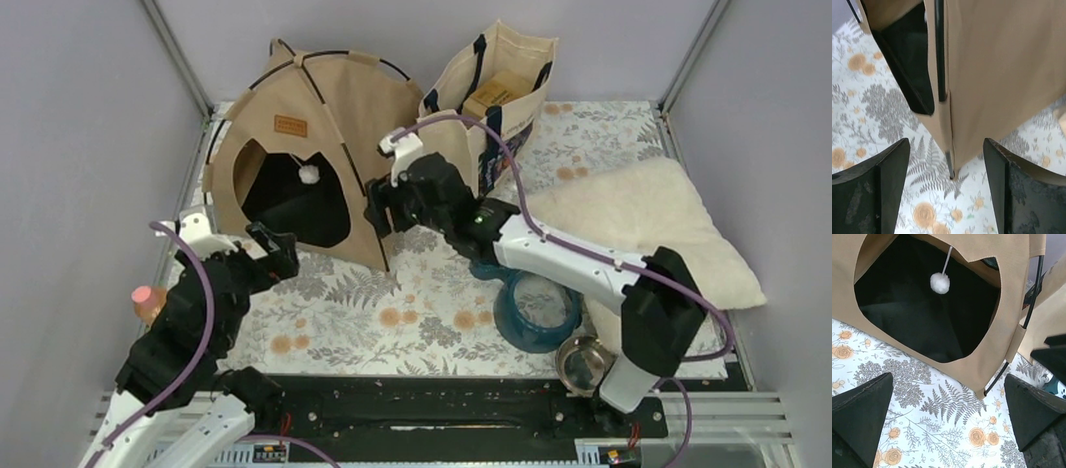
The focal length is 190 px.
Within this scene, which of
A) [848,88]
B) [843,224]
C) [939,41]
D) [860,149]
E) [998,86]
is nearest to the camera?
[843,224]

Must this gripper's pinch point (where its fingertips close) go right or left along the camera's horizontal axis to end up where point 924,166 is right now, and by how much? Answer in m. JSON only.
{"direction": "left", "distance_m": 0.042}

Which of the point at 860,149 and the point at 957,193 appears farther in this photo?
the point at 860,149

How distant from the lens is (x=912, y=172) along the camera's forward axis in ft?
1.15

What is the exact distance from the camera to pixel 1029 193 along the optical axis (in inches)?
2.56

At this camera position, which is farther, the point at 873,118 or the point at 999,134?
the point at 873,118

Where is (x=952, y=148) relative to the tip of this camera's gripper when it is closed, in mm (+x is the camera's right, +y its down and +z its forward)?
(7, 15, 70)

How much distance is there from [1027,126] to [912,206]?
0.25 m

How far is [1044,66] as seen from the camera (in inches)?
9.33

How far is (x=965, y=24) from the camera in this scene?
142 mm

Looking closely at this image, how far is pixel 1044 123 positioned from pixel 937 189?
22.1 centimetres

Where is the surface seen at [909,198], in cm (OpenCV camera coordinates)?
(-7.1, 14.6, 34.0)

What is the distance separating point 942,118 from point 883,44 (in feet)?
1.11

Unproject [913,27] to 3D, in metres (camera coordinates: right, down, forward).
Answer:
(-0.081, -0.201, 0.430)

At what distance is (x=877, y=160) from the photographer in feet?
0.32

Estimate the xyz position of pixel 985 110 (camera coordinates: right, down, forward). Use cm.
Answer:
(4.3, -0.8, 22.5)

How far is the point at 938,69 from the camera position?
0.457 feet

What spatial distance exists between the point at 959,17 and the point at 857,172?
11.9cm

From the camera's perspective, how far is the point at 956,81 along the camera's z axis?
0.541ft

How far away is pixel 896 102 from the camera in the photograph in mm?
396

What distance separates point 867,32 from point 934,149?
33.0 centimetres

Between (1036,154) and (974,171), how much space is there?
0.356 ft

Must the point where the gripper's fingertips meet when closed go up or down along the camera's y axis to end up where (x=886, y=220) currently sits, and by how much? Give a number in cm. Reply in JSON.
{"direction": "down", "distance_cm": 3.1}

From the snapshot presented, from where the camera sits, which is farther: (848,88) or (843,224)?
(848,88)

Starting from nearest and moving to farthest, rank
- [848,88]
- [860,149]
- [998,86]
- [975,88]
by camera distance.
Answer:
[975,88], [998,86], [860,149], [848,88]

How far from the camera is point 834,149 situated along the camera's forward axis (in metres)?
0.39

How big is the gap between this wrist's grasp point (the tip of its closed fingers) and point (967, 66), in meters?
0.07
